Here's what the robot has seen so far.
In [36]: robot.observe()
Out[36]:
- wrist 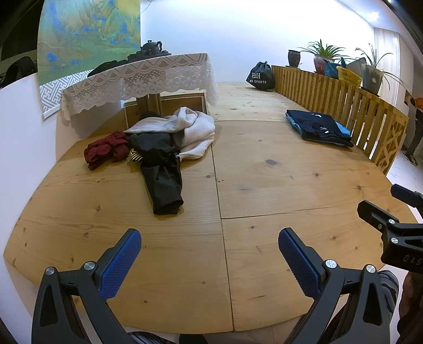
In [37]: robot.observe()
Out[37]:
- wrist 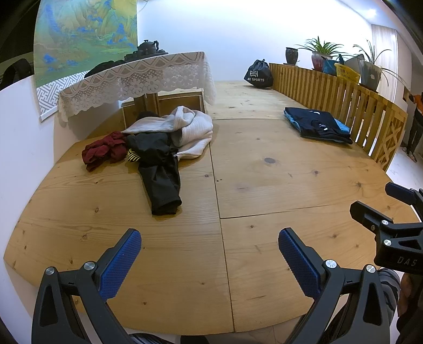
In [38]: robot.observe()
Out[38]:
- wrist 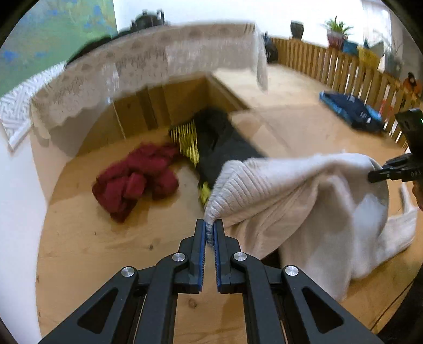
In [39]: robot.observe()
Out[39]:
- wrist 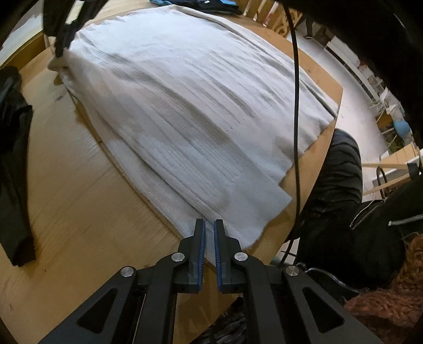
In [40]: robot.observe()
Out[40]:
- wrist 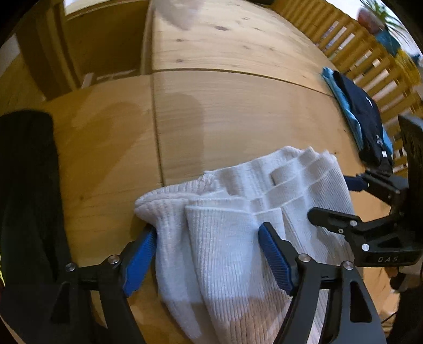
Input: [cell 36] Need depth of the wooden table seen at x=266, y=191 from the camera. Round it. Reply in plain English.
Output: Estimated at 35 cm.
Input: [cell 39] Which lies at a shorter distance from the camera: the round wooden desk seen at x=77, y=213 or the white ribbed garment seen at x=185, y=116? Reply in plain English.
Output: The round wooden desk, it seems.
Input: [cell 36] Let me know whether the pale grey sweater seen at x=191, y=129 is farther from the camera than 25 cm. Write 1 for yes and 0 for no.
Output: 1
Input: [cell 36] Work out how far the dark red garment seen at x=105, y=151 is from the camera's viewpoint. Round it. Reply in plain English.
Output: 44 cm, roughly.
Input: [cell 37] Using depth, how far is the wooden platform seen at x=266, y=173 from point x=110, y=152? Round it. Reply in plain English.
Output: I'd say 46 cm.
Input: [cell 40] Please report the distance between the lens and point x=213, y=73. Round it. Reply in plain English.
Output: Somewhere near 20 cm.
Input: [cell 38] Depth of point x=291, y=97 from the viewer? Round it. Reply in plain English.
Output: Looks like 57 cm.
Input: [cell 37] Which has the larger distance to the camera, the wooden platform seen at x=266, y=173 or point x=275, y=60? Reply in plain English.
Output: Point x=275, y=60 is the farther one.
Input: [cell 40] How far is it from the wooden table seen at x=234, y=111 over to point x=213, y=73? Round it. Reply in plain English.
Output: That's roughly 7 cm.
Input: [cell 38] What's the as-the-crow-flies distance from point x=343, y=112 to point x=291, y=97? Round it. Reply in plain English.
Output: About 22 cm.
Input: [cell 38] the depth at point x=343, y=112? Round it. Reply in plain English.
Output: Close to 45 cm.
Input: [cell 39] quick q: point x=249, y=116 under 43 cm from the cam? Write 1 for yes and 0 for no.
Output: 1
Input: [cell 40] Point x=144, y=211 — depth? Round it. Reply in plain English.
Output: That's 11 cm.
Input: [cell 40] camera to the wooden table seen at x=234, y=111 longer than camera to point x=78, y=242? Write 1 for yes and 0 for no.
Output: 1
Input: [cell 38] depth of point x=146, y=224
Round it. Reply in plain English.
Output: The camera is 23 cm from point x=146, y=224.
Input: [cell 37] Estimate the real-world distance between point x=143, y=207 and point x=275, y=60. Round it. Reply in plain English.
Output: Best guess: 209 cm.
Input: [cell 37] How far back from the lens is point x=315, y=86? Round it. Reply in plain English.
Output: Roughly 81 cm.
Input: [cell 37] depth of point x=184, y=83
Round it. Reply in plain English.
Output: 57 cm.
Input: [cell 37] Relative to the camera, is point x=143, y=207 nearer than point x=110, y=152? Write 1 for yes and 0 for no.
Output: 1
